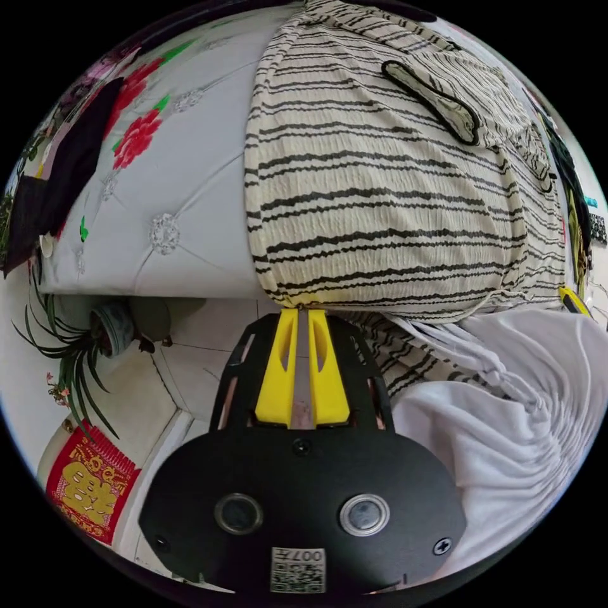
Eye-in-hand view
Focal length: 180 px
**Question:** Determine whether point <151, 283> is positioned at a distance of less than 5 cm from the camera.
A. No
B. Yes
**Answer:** A.

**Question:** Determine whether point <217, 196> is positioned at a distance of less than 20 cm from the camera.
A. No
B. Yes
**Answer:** B.

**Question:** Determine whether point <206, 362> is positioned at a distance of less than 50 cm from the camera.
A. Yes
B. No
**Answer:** B.

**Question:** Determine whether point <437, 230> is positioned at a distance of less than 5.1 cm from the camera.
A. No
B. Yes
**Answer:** A.

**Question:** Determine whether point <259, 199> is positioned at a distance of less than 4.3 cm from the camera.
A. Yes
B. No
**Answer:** B.

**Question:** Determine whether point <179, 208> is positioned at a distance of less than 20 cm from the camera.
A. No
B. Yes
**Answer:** B.

